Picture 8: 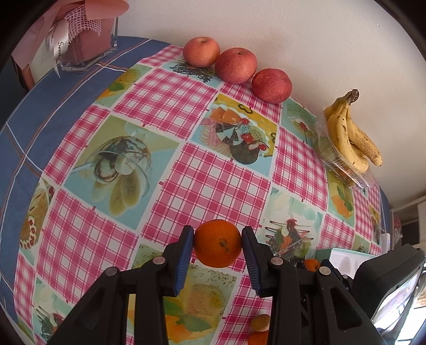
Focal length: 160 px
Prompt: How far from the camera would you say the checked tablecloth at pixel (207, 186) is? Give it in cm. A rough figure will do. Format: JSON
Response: {"result_cm": 19}

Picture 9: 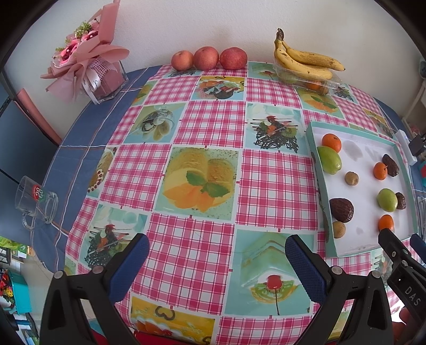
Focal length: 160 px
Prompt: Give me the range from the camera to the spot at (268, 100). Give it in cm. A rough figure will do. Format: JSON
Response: {"result_cm": 30}

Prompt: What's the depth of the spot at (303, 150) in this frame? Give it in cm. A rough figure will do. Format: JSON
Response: {"result_cm": 25}

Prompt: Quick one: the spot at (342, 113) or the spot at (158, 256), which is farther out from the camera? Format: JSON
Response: {"result": "spot at (342, 113)"}

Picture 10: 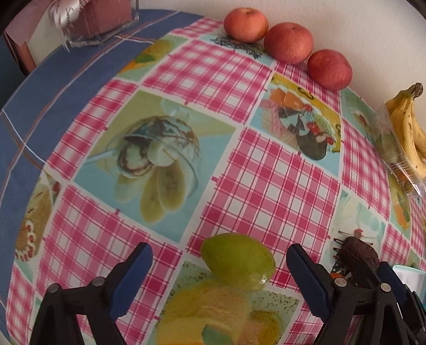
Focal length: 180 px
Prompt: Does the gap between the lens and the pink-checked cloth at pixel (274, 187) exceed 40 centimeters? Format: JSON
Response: {"result": false}

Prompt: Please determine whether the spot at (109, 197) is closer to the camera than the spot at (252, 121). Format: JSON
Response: {"result": true}

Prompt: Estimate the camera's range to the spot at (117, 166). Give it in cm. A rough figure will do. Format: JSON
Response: {"result_cm": 14}

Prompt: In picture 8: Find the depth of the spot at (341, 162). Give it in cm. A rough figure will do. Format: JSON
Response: {"result_cm": 22}

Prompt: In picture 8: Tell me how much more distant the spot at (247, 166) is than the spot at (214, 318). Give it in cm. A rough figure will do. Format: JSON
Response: {"result_cm": 7}

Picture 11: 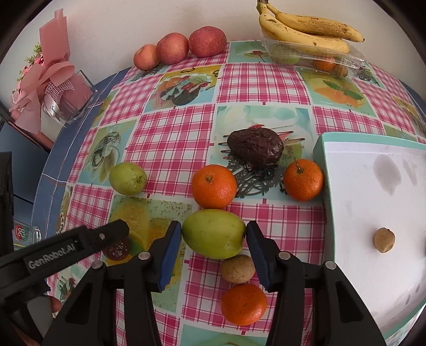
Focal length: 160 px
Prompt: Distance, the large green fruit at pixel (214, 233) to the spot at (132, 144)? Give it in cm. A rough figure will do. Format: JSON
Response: {"result_cm": 18}

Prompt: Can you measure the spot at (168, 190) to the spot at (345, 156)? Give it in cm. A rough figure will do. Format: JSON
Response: {"result_cm": 19}

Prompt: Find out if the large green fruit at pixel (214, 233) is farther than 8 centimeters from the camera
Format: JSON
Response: {"result": true}

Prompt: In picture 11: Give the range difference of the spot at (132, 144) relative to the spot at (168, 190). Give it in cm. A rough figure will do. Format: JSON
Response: {"result_cm": 4}

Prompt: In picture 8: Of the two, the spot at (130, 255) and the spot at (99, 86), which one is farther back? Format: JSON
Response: {"result": "spot at (99, 86)"}

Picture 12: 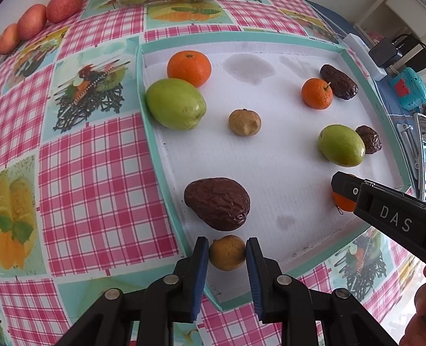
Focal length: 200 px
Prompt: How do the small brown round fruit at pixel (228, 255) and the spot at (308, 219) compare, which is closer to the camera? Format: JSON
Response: {"result": "small brown round fruit at pixel (228, 255)"}

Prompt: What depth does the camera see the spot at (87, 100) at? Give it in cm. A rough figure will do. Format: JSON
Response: {"result_cm": 16}

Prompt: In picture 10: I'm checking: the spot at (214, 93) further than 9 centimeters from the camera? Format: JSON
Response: {"result": true}

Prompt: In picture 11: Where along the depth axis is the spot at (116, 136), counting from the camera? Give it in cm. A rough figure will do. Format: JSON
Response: {"result_cm": 23}

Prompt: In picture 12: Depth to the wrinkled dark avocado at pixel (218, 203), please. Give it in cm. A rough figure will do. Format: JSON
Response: {"result_cm": 12}

